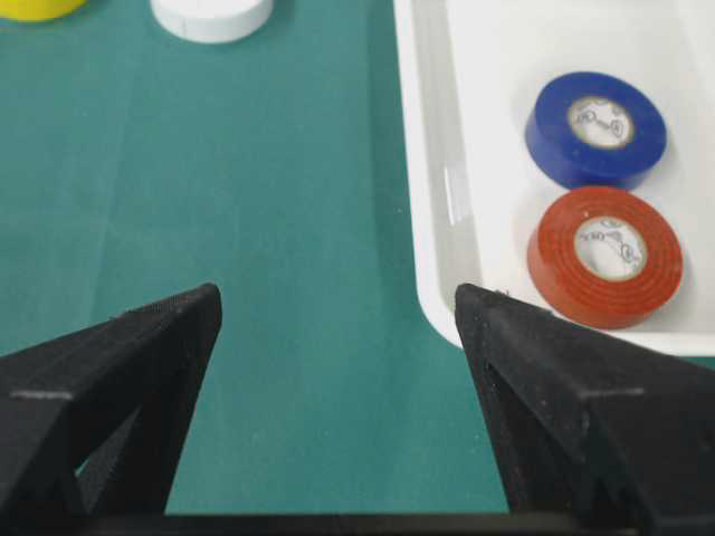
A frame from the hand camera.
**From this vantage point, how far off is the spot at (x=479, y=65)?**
I'd estimate 17.2 inches.

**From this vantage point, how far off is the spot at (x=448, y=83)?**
I'd estimate 16.8 inches.

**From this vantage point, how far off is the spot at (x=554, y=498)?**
I'd estimate 4.5 inches.

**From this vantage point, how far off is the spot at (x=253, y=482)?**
I'd estimate 12.2 inches.

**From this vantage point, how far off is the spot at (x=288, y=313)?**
I'd estimate 13.7 inches.

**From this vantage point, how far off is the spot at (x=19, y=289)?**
I'd estimate 13.5 inches.

